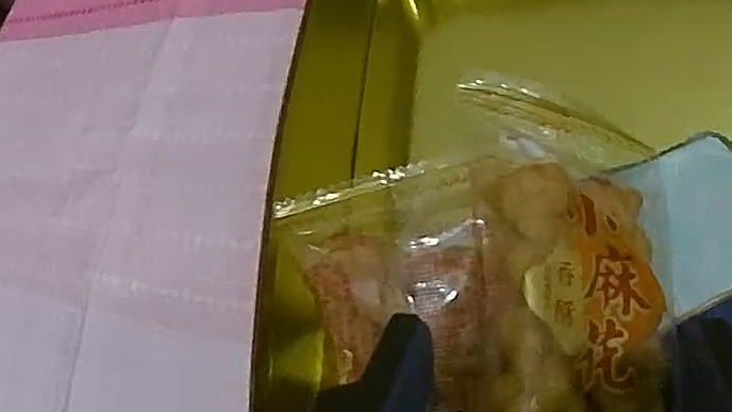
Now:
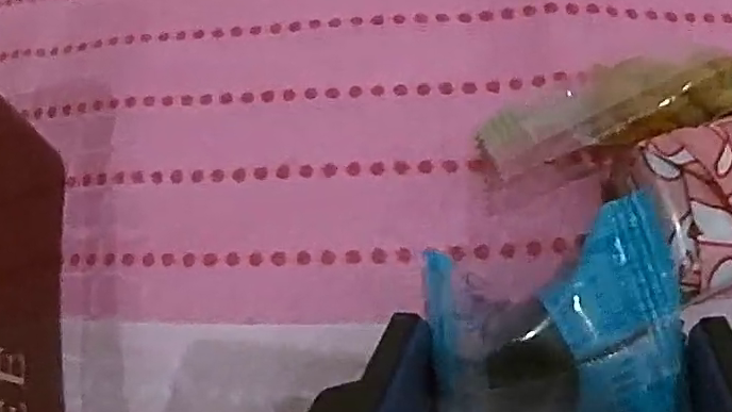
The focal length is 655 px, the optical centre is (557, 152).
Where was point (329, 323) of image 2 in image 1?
out of view
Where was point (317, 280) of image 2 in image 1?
out of view
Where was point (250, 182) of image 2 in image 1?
out of view
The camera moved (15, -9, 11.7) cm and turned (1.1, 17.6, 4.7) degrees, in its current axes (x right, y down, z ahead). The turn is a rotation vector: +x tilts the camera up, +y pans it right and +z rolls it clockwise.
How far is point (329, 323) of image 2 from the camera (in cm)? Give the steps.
Match in image 1: out of view, so can't triangulate
Depth: about 12.5 cm
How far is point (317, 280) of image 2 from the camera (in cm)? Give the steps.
Match in image 1: out of view, so can't triangulate
Depth: about 12.9 cm
